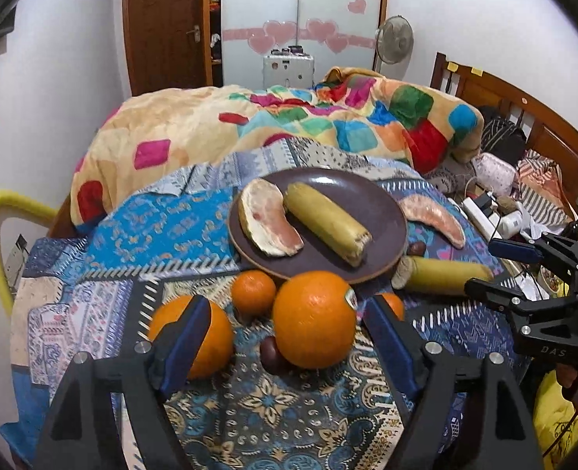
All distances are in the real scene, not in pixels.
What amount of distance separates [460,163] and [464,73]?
95.9 cm

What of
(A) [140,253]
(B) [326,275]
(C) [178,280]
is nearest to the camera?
(B) [326,275]

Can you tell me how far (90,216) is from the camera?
1.523 ft

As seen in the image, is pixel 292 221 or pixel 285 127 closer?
pixel 292 221

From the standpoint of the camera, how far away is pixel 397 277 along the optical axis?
20.6 cm

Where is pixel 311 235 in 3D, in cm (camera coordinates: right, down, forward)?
(2.4, 0.1, 25.2)

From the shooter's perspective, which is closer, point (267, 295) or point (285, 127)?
point (267, 295)

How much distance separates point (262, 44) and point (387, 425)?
218.5 cm

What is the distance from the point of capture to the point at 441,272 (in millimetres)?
187

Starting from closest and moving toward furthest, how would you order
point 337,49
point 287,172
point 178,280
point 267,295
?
point 267,295
point 178,280
point 287,172
point 337,49

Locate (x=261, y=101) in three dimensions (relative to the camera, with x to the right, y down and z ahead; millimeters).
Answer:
(-107, -517, 833)

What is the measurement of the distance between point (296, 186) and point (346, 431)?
23.4cm

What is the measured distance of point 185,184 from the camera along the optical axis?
0.435 metres

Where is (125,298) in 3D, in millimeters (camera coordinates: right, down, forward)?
(-164, 64, 195)

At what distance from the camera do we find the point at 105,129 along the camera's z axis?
1.655 feet

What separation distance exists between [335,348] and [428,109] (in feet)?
2.390

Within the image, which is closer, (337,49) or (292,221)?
(292,221)

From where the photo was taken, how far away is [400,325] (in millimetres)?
81

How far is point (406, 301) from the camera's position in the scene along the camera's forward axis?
0.198 meters

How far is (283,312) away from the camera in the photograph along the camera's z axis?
0.138 meters

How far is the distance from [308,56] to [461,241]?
1703 millimetres

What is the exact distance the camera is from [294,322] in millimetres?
130

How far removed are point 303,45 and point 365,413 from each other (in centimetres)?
221.5
